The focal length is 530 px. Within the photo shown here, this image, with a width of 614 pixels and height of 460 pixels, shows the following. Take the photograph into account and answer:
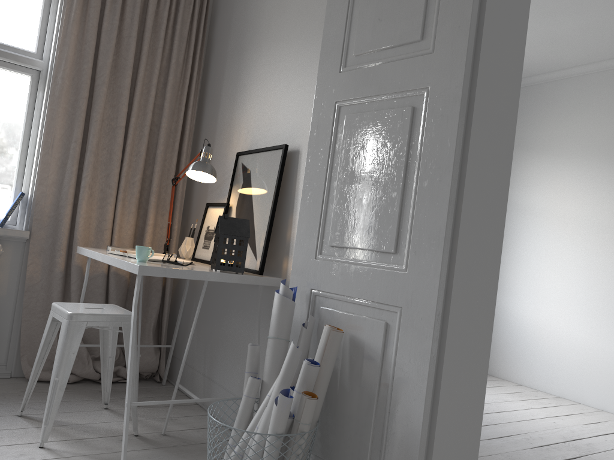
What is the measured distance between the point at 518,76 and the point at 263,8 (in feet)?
5.47

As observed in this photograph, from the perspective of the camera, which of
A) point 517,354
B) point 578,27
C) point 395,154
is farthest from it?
point 517,354

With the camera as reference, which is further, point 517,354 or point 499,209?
point 517,354

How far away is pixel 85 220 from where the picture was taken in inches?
119

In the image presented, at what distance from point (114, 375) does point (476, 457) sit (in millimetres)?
2224

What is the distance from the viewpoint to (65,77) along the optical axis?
2.98m

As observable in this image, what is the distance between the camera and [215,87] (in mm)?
3353

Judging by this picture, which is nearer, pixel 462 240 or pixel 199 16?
pixel 462 240

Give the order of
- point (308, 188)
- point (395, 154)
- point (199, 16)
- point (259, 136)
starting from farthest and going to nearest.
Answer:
point (199, 16), point (259, 136), point (308, 188), point (395, 154)

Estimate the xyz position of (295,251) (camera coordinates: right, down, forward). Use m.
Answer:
(-0.04, 0.09, 2.08)

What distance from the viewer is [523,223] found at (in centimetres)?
485

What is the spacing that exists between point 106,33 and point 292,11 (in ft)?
3.83

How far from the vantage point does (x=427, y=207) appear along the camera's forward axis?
65.8 inches

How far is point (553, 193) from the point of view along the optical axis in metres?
4.64

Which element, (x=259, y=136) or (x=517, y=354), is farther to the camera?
(x=517, y=354)

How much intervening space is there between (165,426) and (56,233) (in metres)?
1.29

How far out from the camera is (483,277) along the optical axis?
67.6 inches

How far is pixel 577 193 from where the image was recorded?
14.7 feet

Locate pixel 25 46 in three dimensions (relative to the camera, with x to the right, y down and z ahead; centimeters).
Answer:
(-163, -105, 307)

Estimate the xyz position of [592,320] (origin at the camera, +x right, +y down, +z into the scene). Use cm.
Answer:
(227, 73, 424)

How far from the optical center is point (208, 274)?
84.7 inches

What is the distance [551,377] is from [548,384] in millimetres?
68

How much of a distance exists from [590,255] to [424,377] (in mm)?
3347
